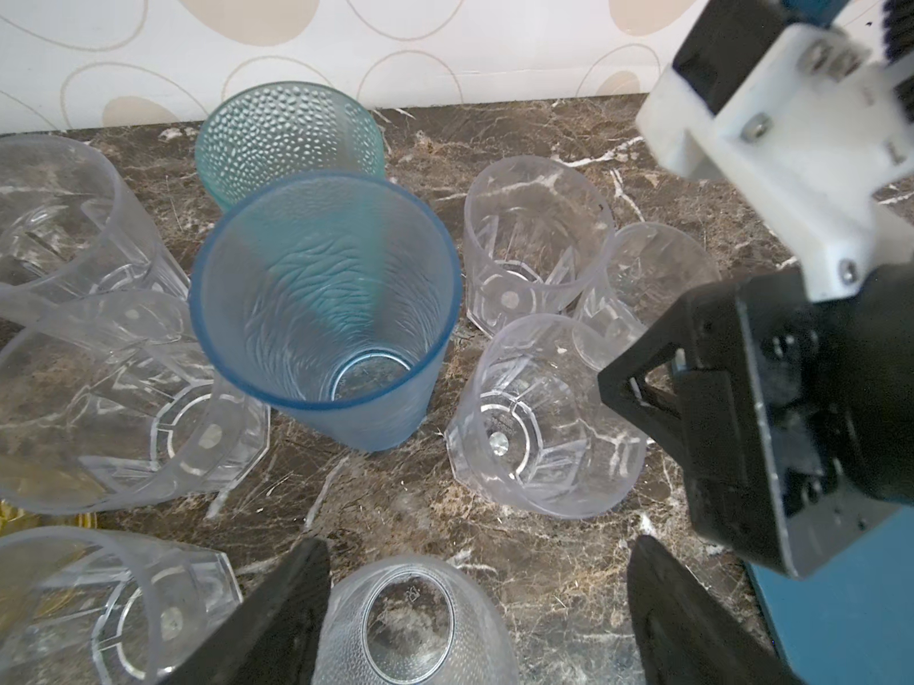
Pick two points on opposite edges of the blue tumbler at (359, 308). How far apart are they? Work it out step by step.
Real size ≈ 8.4 cm
Edge pixels: (211, 233), (444, 352)
Size in the image = √((444 − 211)² + (352 − 233)²) = 262 px
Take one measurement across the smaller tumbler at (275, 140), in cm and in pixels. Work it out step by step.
Real size ≈ 7.9 cm
Edge pixels: (195, 158), (373, 119)
Size in the image = √((373 − 195)² + (158 − 119)²) = 182 px
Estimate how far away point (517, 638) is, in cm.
21.3
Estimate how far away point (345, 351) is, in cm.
24.2
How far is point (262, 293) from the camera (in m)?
0.153
